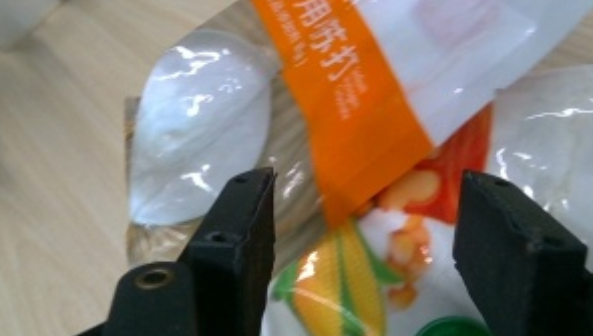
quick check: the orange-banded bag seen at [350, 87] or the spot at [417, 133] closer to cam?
spot at [417, 133]
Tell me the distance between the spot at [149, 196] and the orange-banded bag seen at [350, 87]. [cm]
8.9
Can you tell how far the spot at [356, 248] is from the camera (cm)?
12.0
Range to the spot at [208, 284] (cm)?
7.1
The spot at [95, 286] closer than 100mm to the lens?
no
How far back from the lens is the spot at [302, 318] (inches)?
5.0
